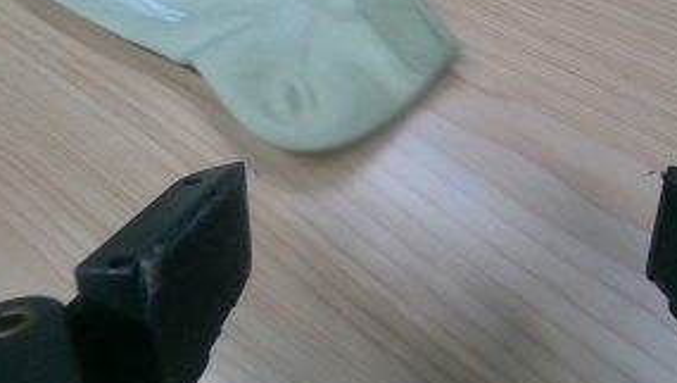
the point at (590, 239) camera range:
13.5 cm.
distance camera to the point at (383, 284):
13.9 cm.
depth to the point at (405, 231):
14.4 cm.
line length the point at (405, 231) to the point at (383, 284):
1.6 cm.
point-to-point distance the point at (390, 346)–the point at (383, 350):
0.2 cm.
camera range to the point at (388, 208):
14.8 cm.
